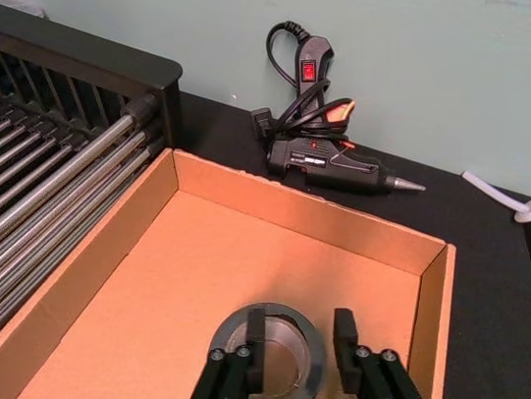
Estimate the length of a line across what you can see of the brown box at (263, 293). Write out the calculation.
Real span ≈ 21.9 cm
Endpoints: (35, 293), (451, 293)
Apparent span = 451 − 35 = 416 px
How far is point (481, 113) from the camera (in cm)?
28.9
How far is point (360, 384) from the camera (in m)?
0.154
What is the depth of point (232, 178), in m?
0.268
